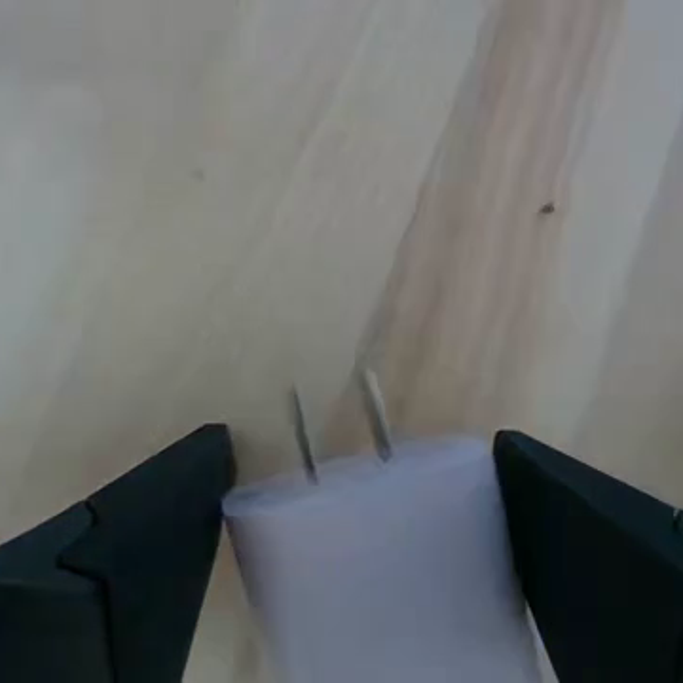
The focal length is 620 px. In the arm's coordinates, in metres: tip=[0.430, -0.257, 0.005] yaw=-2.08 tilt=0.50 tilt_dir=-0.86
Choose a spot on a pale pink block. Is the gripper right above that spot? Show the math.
Pale pink block: at (380, 541)
Spot straight below the gripper: (356, 454)
Offset right in the image ≈ -0.004 m
Offset up in the image ≈ -0.010 m
Image right, in the arm's axes = (cos(yaw), sin(yaw)) = (cos(-2.08), sin(-2.08)) = (-0.487, -0.873)
Image up, in the arm's axes = (-sin(yaw), cos(yaw)) = (0.873, -0.487)
Move = offset right × image right + offset up × image up = -0.004 × (-0.487, -0.873) + (-0.010) × (0.873, -0.487) = (-0.007, 0.008) m
New position = tip + move = (0.430, -0.257) + (-0.007, 0.008) = (0.423, -0.249) m
Distance to move = √((-0.007)² + 0.008²) = 0.011 m
Lined up (within 0.02 m)? 0.011 < 0.02, so yes
